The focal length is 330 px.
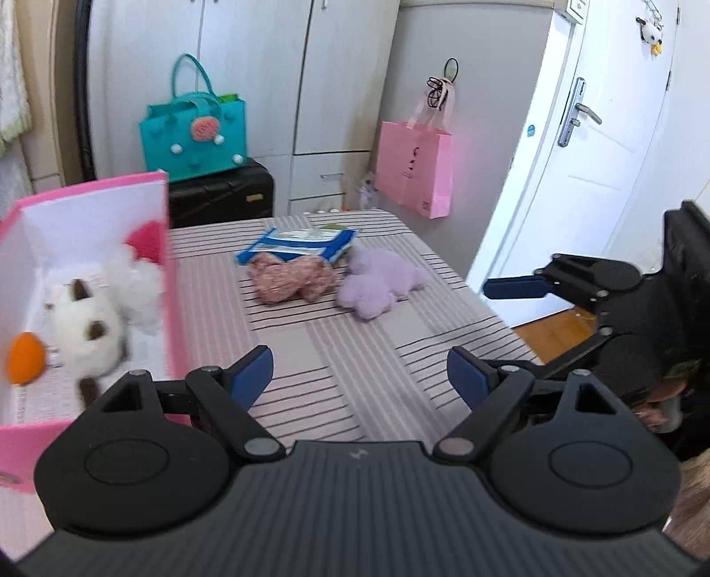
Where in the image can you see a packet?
(297, 242)

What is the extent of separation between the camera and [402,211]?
118.0 centimetres

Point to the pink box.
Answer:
[175, 320]

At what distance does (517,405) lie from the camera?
79 mm

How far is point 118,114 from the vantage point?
0.701 m

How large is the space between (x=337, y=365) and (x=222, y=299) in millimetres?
141

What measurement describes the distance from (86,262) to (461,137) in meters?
0.941

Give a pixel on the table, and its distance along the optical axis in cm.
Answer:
(355,355), 30.7 cm

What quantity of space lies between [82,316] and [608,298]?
38.6 cm

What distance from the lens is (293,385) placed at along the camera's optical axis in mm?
267

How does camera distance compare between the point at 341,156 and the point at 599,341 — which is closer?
the point at 599,341

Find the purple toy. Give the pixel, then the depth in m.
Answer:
(377, 286), 0.347 m

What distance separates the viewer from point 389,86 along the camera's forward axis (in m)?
1.134

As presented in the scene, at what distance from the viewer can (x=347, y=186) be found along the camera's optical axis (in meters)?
1.353

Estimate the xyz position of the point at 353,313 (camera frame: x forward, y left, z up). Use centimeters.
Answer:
(35.2, 0.4, -4.2)

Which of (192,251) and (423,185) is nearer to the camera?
(192,251)

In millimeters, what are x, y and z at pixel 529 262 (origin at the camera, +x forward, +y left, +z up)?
(1052, -604, 41)

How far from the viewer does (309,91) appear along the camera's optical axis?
1.007 m

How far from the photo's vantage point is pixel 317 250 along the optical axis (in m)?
0.353

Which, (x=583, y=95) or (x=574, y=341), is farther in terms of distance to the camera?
(x=574, y=341)

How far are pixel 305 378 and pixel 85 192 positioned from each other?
312mm
